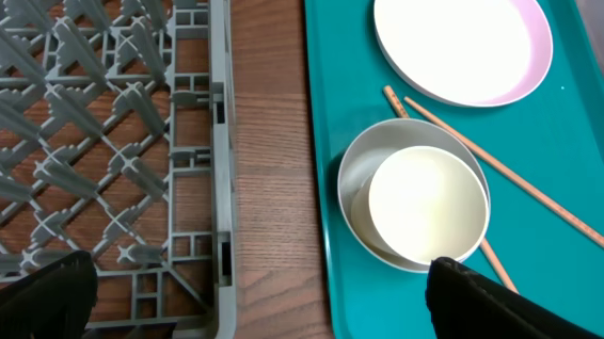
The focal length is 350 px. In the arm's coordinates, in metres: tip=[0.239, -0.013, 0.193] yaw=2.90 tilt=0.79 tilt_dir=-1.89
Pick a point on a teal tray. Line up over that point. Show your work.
Teal tray: pixel (327, 82)
Where the gripper would land: (242, 267)
Gap right in the picture ~ 0.078 m
Gap up in the picture ~ 0.174 m
Picture right, in the arm's axes = (cos(yaw), sin(yaw)) = (cos(2.90), sin(2.90)) = (-0.971, 0.239)
Picture up, in the arm's axes = (-sin(yaw), cos(yaw)) = (-0.239, -0.971)
Move = gap right * picture right + gap up * picture up = 0.078 * (-0.971, 0.239) + 0.174 * (-0.239, -0.971) = (-0.117, -0.150) m
New position = tip + move = (0.239, -0.013) + (-0.117, -0.150) = (0.122, -0.163) m
Distance to move = sqrt((-0.117)**2 + (-0.150)**2) = 0.190 m
Lined up before moving (within 0.02 m)? 0.190 >= 0.02, so no
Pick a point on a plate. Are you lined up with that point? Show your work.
Plate: pixel (460, 23)
Where the gripper would land: (242, 267)
Gap right in the picture ~ 0.229 m
Gap up in the picture ~ 0.251 m
Picture right, in the arm's axes = (cos(yaw), sin(yaw)) = (cos(2.90), sin(2.90)) = (-0.971, 0.239)
Picture up, in the arm's axes = (-sin(yaw), cos(yaw)) = (-0.239, -0.971)
Move = gap right * picture right + gap up * picture up = 0.229 * (-0.971, 0.239) + 0.251 * (-0.239, -0.971) = (-0.282, -0.189) m
New position = tip + move = (0.239, -0.013) + (-0.282, -0.189) = (-0.043, -0.202) m
Distance to move = sqrt((-0.282)**2 + (-0.189)**2) = 0.339 m
Lined up (within 0.02 m)? 0.339 >= 0.02, so no
